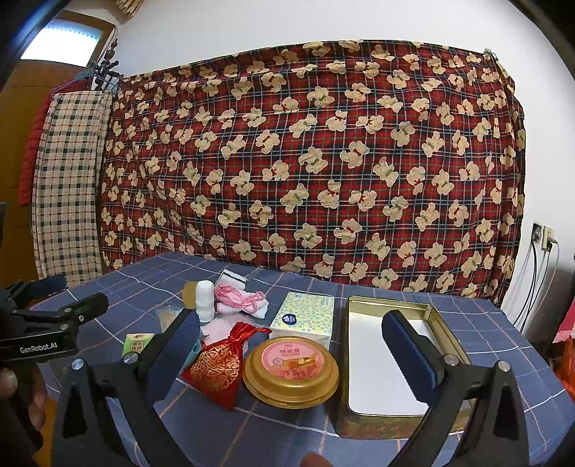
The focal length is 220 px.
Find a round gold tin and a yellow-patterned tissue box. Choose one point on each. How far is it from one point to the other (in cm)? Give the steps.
Round gold tin: at (291, 370), depth ~ 22.3 cm
Yellow-patterned tissue box: at (306, 318), depth ~ 33.2 cm
Gap across the image ~ 3.7 cm
Depth gap = 33.2 - 22.3 = 10.9 cm
Distance = sqrt(gap across the image**2 + depth gap**2) = sqrt(3.7**2 + 10.9**2) = 11.5 cm
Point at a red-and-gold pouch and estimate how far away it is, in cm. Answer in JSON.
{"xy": [217, 366], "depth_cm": 22.4}
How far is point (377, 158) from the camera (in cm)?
51.5
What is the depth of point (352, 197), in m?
0.56
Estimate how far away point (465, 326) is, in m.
0.39
